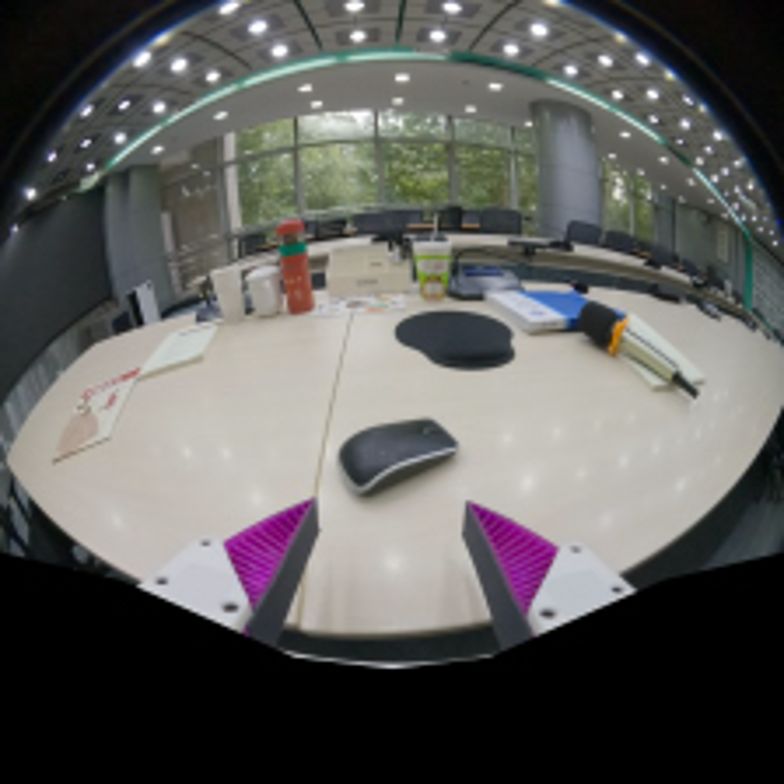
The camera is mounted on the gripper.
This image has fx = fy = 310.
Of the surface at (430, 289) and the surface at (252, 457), the surface at (430, 289) is higher.
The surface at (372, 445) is 1.0 in above the table.
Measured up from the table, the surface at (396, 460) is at 1.0 in.
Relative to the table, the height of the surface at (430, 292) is 1.1 in.
